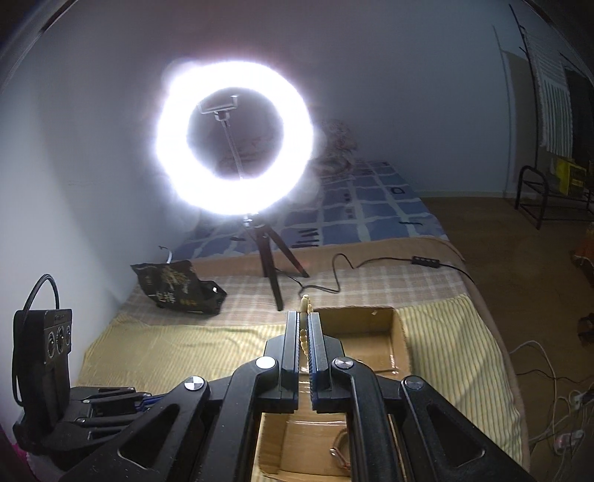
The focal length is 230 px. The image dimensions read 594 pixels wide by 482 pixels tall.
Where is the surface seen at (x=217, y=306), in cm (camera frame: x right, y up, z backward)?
(-18.6, -11.1, -49.4)

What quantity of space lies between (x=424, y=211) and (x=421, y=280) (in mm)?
396

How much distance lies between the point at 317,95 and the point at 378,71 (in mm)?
463

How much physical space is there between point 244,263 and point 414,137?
4.785 ft

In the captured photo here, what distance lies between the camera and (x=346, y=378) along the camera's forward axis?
0.235 ft

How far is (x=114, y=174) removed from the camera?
546mm

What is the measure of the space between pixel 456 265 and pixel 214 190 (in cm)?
54.6

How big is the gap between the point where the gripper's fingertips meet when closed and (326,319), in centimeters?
24.5

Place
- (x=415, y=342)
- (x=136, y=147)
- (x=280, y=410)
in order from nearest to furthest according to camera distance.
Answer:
(x=280, y=410) < (x=415, y=342) < (x=136, y=147)

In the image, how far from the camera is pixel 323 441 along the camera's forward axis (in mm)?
228

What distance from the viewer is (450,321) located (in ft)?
1.08

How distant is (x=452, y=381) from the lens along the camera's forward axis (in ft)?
0.81

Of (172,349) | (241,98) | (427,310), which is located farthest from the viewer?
(172,349)

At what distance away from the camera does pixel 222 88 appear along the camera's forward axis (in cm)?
26.3

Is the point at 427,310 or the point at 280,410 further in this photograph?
the point at 427,310

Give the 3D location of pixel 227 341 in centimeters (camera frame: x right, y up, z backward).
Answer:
(-13.9, -16.3, -41.0)

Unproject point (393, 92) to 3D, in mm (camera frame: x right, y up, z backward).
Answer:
(633, 1108, -1135)

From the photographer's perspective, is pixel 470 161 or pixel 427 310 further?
pixel 470 161

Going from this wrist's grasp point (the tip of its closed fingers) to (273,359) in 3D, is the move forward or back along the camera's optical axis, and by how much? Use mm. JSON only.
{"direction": "back", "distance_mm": 49}

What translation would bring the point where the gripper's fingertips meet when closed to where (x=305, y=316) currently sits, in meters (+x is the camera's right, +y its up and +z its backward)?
(0.003, 0.004, 0.006)

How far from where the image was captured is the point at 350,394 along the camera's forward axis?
6.5 centimetres

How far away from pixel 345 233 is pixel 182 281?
480 millimetres

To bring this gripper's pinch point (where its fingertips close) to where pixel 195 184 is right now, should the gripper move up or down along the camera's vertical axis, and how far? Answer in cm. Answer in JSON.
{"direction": "up", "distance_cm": 16.9}

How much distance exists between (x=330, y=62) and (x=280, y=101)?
1347mm

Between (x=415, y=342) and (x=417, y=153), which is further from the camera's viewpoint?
(x=417, y=153)

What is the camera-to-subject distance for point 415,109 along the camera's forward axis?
1176mm

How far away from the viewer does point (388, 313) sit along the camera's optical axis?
330mm
